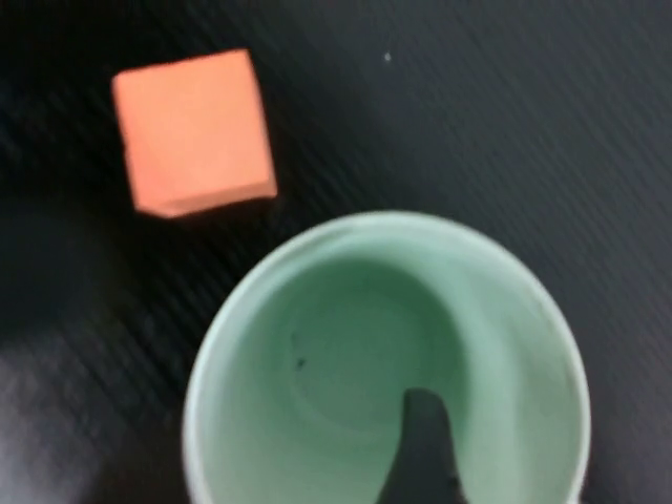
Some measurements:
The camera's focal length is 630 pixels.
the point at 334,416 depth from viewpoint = 19.9 centimetres
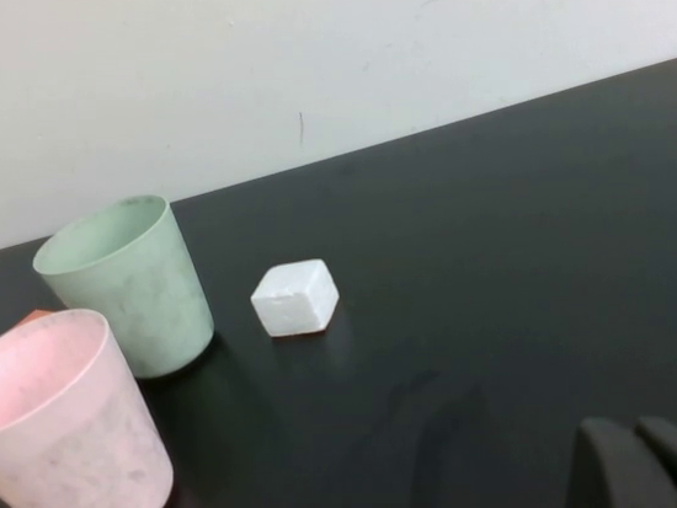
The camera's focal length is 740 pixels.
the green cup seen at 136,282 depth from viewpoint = 38.1 centimetres
